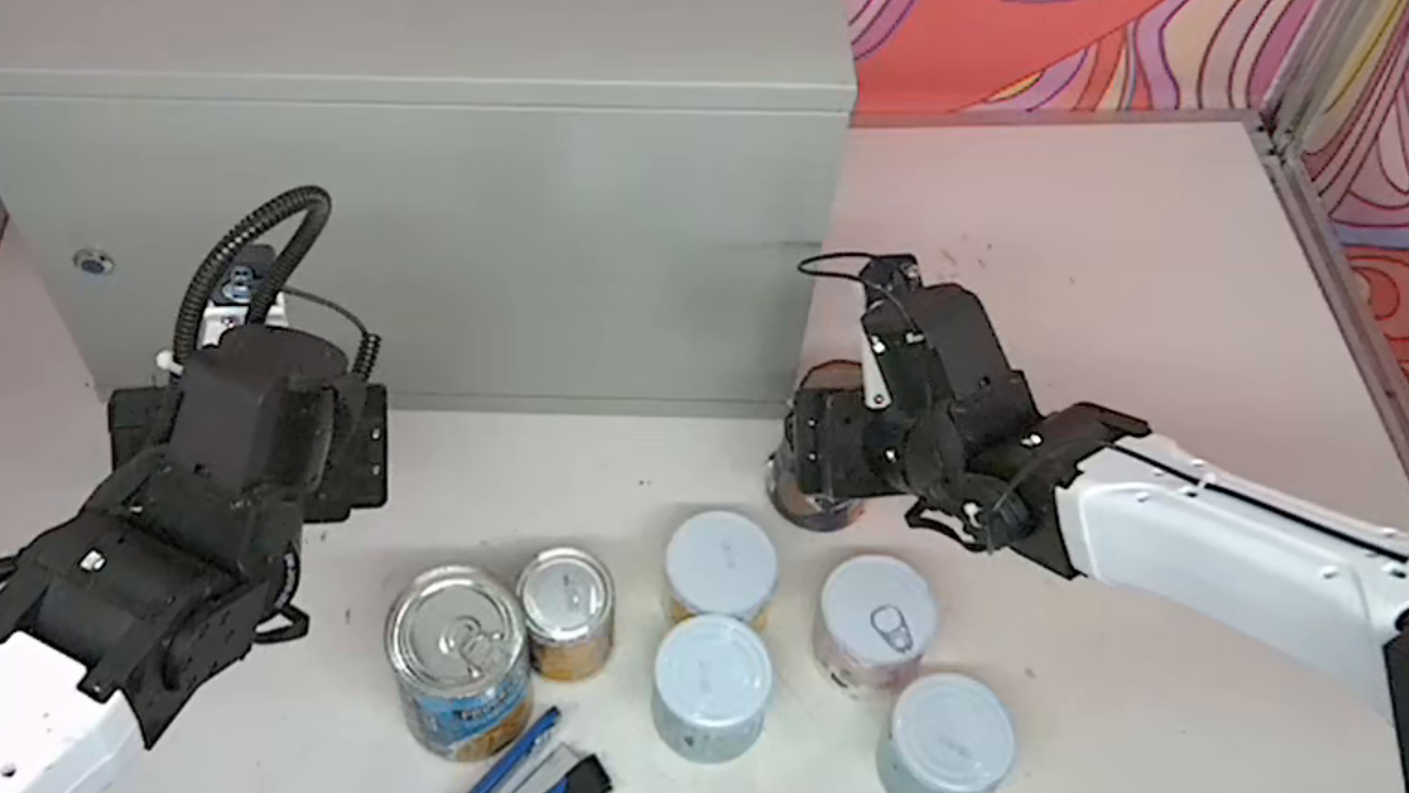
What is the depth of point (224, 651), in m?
0.545
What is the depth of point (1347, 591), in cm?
51.1
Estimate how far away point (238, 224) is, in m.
0.549
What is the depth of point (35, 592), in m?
0.516
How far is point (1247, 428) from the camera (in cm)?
103.8
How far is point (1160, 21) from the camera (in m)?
1.225
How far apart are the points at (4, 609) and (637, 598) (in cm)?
50.8
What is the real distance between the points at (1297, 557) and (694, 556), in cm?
42.8
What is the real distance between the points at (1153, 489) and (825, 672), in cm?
34.6
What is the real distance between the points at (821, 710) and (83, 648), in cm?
54.2
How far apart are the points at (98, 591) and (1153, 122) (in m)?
1.092
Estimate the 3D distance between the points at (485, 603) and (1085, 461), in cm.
36.7
